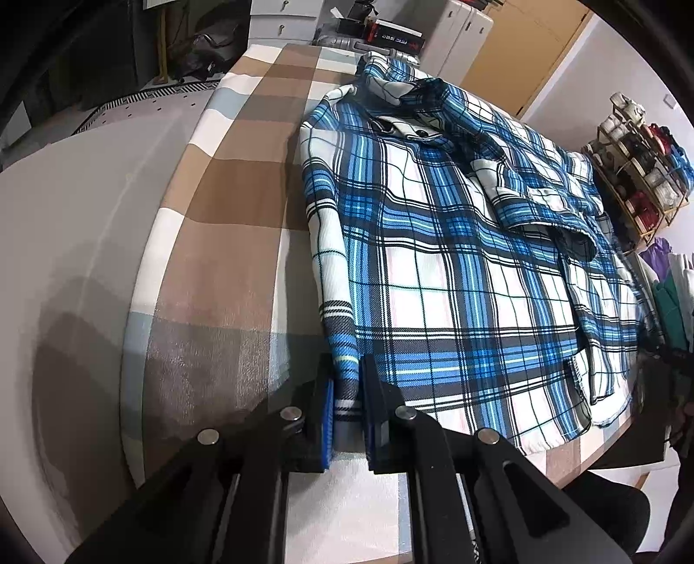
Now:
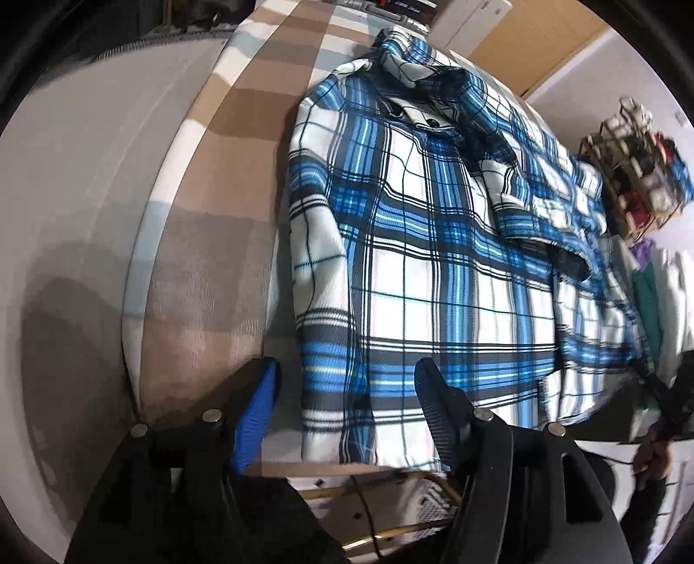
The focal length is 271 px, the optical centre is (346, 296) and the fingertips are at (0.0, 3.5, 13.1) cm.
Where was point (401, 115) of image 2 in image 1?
[392, 130]
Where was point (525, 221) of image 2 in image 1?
[523, 209]
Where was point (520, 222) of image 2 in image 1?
[518, 210]
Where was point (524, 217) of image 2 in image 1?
[521, 204]
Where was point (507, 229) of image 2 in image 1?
[508, 219]
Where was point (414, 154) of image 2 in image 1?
[409, 163]
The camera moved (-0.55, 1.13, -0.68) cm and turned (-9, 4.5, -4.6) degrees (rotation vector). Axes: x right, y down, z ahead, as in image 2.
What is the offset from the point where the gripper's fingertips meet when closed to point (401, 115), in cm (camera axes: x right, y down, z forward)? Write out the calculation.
Same point in image 1: (392, 130)
Lens distortion: too large to triangulate
Estimated depth ≈ 20.0 cm
Right of the camera ≈ 5.0 cm
Down from the camera ≈ -16.3 cm
From the fingertips = (right, down, depth) - fingertips = (5.0, -16.3, 20.0) - (0.0, 3.5, 13.1) = (5.0, -19.8, 6.9) cm
Between the fingers? no
